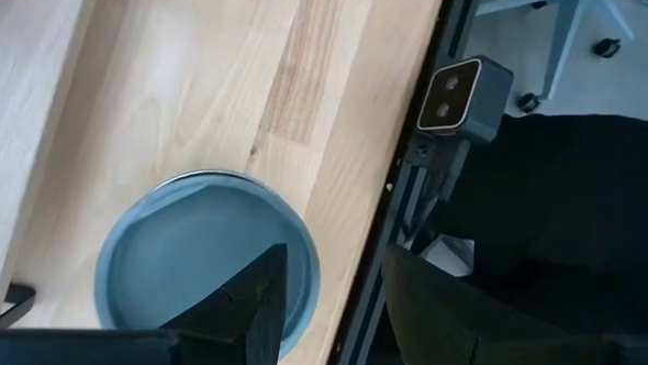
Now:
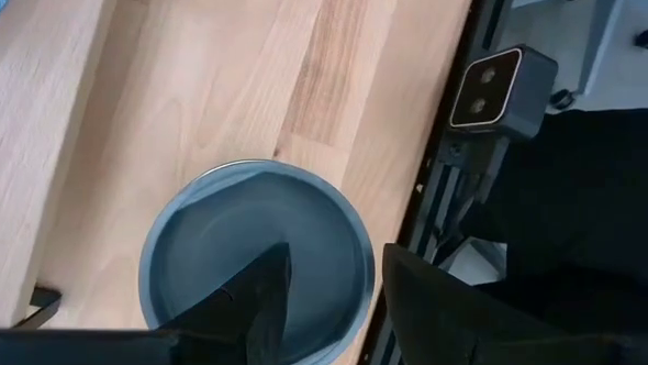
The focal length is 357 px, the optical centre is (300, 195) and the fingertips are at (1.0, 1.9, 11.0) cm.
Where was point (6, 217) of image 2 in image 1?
out of view
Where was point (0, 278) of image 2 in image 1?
out of view
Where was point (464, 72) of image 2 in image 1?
[430, 77]
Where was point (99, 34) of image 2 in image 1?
[78, 31]
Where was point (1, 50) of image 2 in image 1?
out of view
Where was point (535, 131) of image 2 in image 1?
[493, 135]
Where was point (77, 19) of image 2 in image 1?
[55, 16]
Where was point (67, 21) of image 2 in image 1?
[45, 20]
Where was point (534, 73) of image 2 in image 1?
[492, 81]
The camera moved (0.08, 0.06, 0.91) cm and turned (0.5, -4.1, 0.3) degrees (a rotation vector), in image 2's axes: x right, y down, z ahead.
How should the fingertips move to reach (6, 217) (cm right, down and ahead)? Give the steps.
Match in image 1: out of view, so can't triangulate
Depth by eye ~ 15.7 cm
Right of the camera ~ -13.2 cm
Down from the camera ~ 1.0 cm
Offset = (right, down, depth) - fingertips = (-13.2, 1.0, 15.7) - (1.0, 1.9, 11.0) = (-14.2, -0.9, 4.7) cm
Between the fingers? no
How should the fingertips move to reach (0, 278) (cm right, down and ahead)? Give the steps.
Match in image 1: out of view, so can't triangulate
Depth by eye ~ 15.8 cm
Right of the camera ~ -13.5 cm
Down from the camera ~ 3.8 cm
Offset = (right, down, depth) - fingertips = (-13.5, 3.8, 15.8) - (1.0, 1.9, 11.0) = (-14.5, 1.9, 4.8) cm
Between the fingers? no
